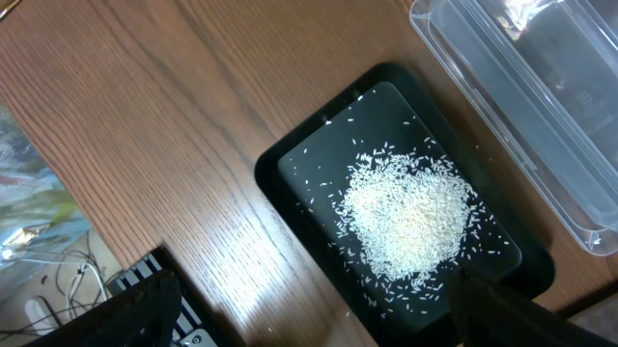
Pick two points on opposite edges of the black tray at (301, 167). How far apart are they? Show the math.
Real size: about 20.3 cm
Edges: (328, 277), (478, 164)
Size in pixels = sqrt((478 - 328)^2 + (277 - 164)^2) = 188 px
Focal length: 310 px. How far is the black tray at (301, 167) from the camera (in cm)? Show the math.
Distance from the camera = focal length * real size / size in pixels = 310 * 20.3 / 188 = 33.5 cm
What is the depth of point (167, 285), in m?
0.10
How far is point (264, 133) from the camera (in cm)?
36.2
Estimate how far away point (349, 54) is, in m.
0.35
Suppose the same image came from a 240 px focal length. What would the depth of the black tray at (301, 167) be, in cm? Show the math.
Distance from the camera = focal length * real size / size in pixels = 240 * 20.3 / 188 = 25.9 cm
